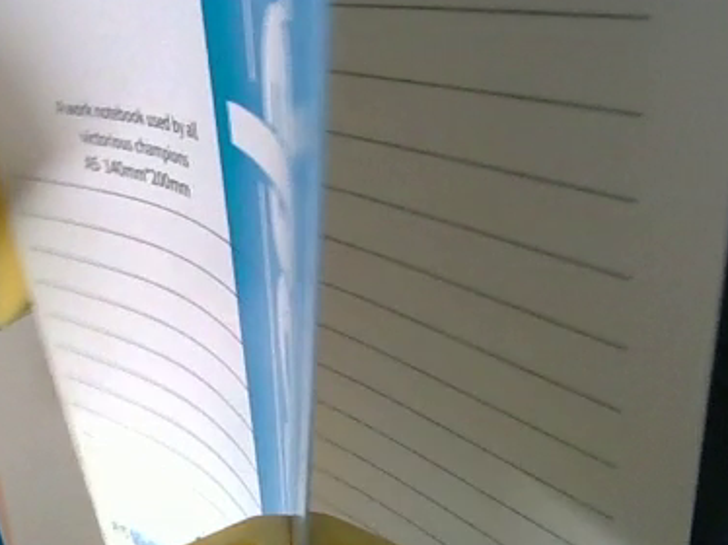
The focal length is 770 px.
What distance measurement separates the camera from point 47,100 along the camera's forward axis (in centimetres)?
14.6

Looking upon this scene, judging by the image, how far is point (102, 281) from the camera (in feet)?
0.52

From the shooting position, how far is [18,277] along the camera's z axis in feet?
0.56

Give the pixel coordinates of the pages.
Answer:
[481,166]

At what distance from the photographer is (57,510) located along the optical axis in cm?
84.5

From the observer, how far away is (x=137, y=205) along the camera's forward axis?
146mm

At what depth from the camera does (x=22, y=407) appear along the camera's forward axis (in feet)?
2.60

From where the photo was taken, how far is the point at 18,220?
0.534 feet
